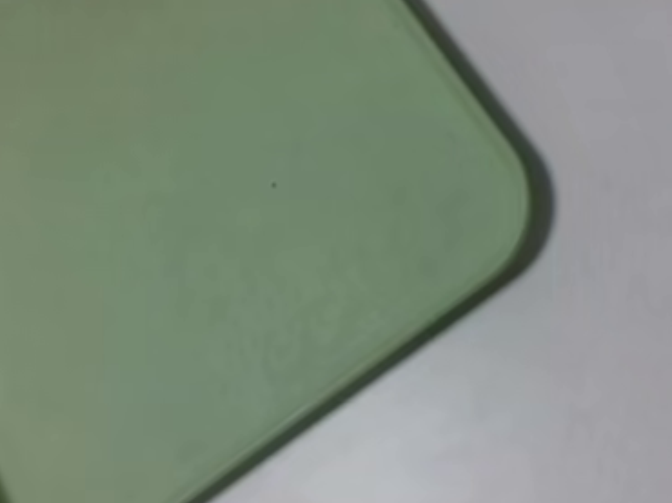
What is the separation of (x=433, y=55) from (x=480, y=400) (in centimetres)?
13.2

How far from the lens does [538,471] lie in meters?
0.390

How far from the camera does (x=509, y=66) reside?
418 millimetres

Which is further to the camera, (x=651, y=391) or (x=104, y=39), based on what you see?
(x=104, y=39)

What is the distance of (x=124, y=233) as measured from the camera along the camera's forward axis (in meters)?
0.468

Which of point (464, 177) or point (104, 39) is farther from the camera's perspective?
point (104, 39)

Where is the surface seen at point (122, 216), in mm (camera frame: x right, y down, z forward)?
(-91, -15, 469)

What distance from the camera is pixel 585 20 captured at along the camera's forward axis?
1.342 ft

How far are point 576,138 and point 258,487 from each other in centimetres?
18.0

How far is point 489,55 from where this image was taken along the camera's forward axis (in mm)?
421

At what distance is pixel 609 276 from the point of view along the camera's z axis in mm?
391

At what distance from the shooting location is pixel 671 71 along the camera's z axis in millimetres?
394

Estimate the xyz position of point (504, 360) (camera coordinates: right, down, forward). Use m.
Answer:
(0.061, 0.040, 0.400)

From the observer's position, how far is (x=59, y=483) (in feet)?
1.514

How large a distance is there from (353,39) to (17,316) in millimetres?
190

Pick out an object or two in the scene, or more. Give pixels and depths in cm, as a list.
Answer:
- tray (100, 186): 47.6 cm

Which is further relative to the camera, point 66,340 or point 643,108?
point 66,340

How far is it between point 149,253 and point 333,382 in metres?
0.101
